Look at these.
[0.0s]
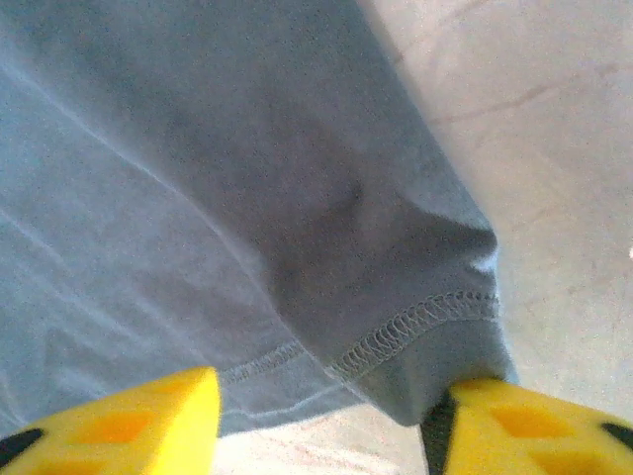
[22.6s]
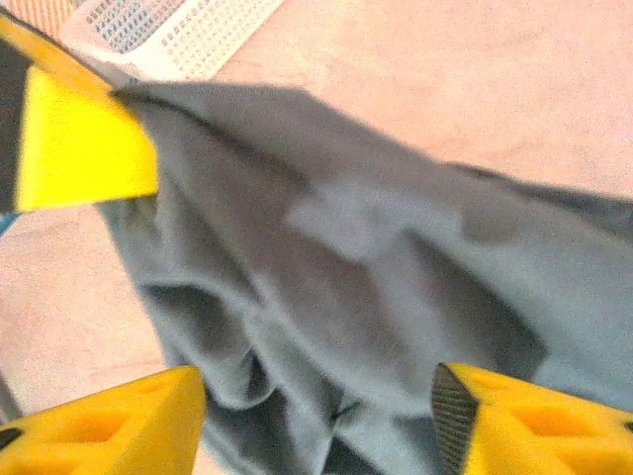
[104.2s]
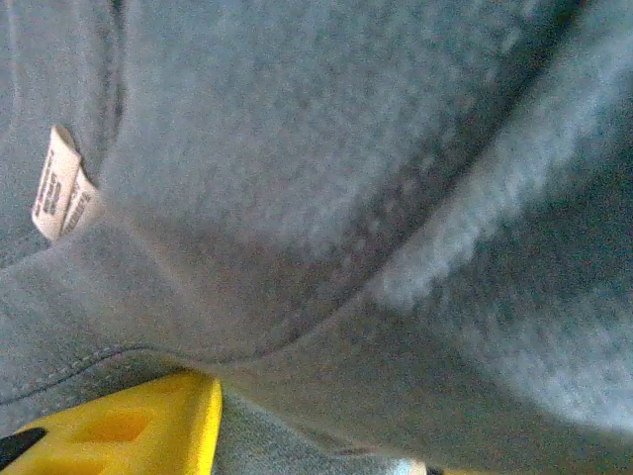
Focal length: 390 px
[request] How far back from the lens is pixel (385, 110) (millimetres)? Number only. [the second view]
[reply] 391
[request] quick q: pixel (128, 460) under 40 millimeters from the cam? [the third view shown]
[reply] no
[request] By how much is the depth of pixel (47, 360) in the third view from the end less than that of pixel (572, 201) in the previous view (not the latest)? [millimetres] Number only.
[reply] 63
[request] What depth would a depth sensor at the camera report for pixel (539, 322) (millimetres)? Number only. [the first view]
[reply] 92
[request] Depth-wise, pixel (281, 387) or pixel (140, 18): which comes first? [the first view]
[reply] pixel (140, 18)
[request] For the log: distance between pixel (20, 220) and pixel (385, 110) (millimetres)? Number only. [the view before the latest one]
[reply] 530
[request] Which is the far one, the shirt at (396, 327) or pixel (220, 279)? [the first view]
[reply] pixel (220, 279)
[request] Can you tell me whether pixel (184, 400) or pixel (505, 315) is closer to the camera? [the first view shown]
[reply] pixel (184, 400)
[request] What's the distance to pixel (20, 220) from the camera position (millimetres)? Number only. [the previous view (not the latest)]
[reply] 554
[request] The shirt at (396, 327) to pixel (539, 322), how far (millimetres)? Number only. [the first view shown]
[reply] 35
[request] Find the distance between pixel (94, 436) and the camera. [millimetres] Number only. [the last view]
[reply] 67
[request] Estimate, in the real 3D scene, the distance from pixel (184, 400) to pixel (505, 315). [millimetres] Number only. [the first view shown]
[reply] 76
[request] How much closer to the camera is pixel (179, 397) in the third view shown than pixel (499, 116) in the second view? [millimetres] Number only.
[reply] 264
